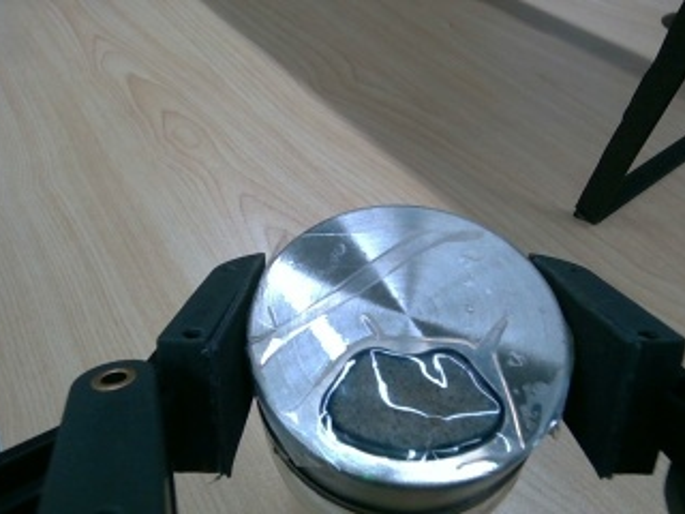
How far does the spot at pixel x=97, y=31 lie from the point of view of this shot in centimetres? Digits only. 42.2
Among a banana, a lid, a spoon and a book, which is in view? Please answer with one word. Lid
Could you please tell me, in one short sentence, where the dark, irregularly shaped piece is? It is on top of the round silver lid, under clear film.
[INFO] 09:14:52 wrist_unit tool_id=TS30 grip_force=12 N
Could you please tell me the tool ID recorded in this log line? TS30
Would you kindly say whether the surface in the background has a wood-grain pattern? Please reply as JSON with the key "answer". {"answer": "yes"}
